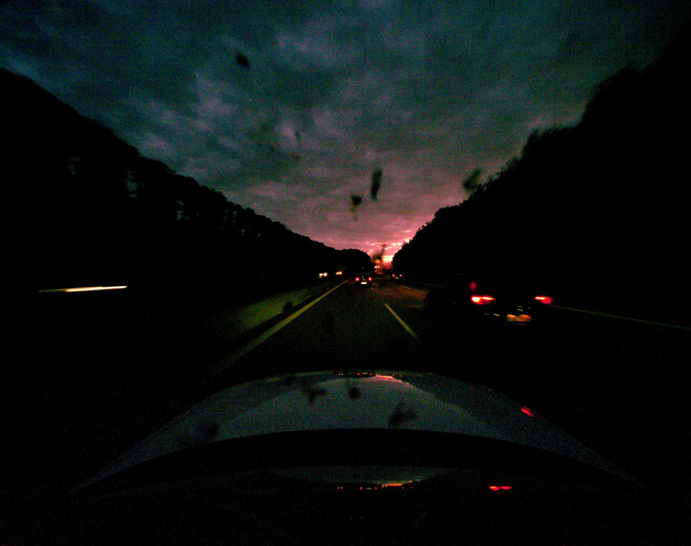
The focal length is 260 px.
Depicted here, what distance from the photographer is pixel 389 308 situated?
1071cm

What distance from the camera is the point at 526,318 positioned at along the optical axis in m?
4.15

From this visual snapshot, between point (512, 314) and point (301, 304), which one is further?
point (301, 304)

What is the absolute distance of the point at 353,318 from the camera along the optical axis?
8.51 m

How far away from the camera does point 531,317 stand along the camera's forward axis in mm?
4146

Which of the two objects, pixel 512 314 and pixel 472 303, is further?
pixel 472 303

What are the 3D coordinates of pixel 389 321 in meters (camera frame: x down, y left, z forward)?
(1.50, -1.20, 7.93)

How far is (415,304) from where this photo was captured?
12172 mm

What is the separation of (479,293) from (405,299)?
29.5 feet

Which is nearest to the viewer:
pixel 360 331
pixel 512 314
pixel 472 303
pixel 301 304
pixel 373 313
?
pixel 512 314

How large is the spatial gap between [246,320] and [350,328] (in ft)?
9.18

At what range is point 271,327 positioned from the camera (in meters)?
7.18

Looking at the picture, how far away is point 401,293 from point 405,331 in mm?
11620

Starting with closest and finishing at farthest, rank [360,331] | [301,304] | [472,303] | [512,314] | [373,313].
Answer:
[512,314] → [472,303] → [360,331] → [373,313] → [301,304]

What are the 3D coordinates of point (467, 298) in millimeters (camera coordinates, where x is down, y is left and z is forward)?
(590, -2586, 5729)

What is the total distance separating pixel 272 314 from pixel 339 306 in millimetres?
3476

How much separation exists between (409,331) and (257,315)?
4.45m

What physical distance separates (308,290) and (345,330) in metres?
9.71

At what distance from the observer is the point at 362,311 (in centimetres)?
1003

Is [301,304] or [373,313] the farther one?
[301,304]

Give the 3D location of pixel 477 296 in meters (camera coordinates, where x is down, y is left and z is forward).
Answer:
(0.50, -2.64, 5.37)

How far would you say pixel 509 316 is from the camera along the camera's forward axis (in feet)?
14.1

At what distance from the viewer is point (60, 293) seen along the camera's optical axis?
1978 cm
